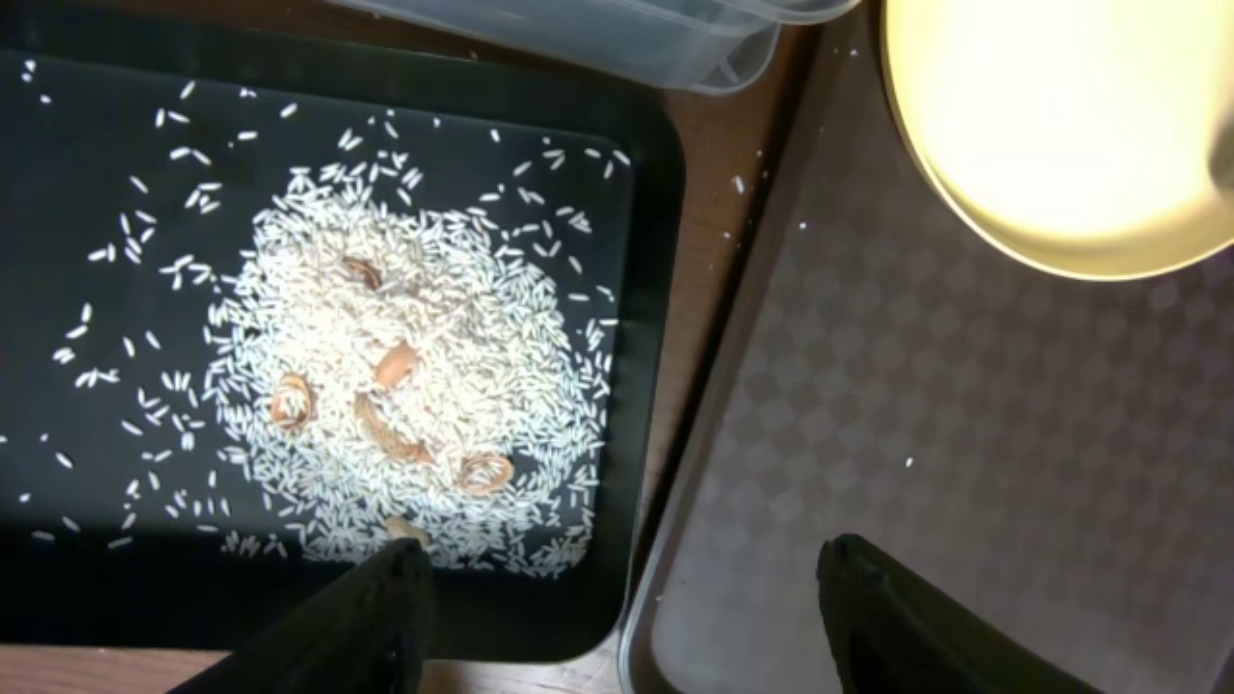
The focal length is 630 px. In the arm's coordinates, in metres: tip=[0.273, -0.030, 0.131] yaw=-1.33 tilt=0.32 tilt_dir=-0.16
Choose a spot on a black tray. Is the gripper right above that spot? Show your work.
Black tray: at (164, 594)
Spot straight below the gripper: (570, 379)
Offset right in the image ≈ -0.144 m
Offset up in the image ≈ -0.076 m
Image right, in the arm's axes = (cos(yaw), sin(yaw)) = (cos(-1.33), sin(-1.33)) = (0.238, -0.971)
Image up, in the arm's axes = (-sin(yaw), cos(yaw)) = (0.971, 0.238)
Move = offset right × image right + offset up × image up = -0.144 × (0.238, -0.971) + (-0.076) × (0.971, 0.238) = (-0.108, 0.122) m
New position = tip + move = (0.273, -0.030) + (-0.108, 0.122) = (0.165, 0.092) m
Distance to move = √((-0.108)² + 0.122²) = 0.163 m
Lined up (within 0.02 m)? 0.163 ≥ 0.02, so no
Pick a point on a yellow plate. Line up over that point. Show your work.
Yellow plate: at (1065, 97)
Spot straight below the gripper: (570, 379)
Offset right in the image ≈ 0.183 m
Offset up in the image ≈ 0.105 m
Image right, in the arm's axes = (cos(yaw), sin(yaw)) = (cos(-1.33), sin(-1.33)) = (0.238, -0.971)
Image up, in the arm's axes = (-sin(yaw), cos(yaw)) = (0.971, 0.238)
Move = offset right × image right + offset up × image up = 0.183 × (0.238, -0.971) + 0.105 × (0.971, 0.238) = (0.146, -0.153) m
New position = tip + move = (0.273, -0.030) + (0.146, -0.153) = (0.419, -0.183) m
Distance to move = √(0.146² + (-0.153)²) = 0.211 m
Lined up before the move (within 0.02 m)? 0.211 ≥ 0.02, so no
